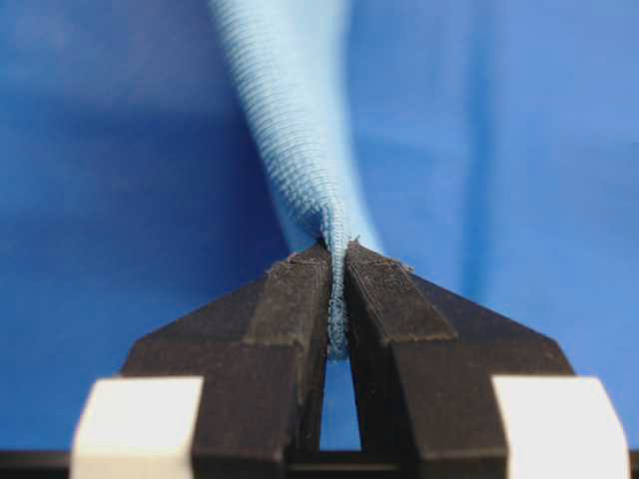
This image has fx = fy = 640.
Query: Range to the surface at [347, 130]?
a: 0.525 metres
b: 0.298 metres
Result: b: 0.298 metres
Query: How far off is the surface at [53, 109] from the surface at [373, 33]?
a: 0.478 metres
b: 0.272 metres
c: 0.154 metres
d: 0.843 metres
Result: c: 0.154 metres
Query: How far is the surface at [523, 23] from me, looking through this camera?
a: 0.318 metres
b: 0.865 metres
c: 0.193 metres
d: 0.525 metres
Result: a: 0.318 metres
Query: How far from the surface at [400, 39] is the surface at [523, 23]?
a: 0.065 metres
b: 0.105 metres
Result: a: 0.065 metres
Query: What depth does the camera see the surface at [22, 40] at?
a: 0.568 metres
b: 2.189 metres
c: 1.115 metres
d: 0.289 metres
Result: d: 0.289 metres
